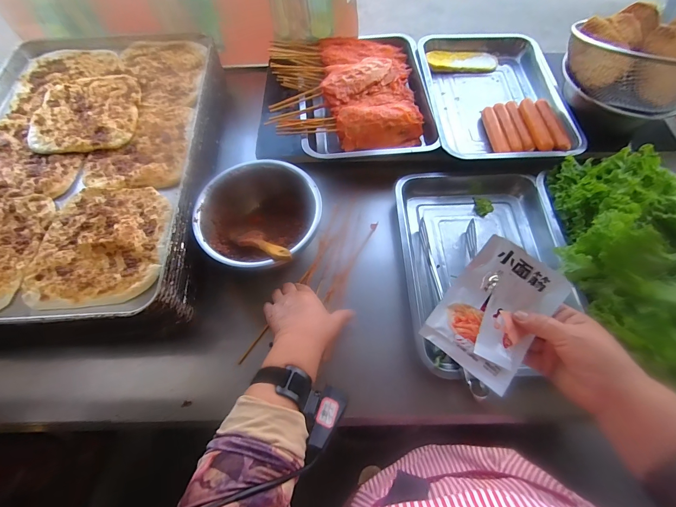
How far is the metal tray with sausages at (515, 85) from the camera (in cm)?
67.9
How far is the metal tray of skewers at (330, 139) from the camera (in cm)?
67.1
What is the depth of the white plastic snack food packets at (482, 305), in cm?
35.3
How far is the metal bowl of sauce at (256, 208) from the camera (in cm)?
54.0
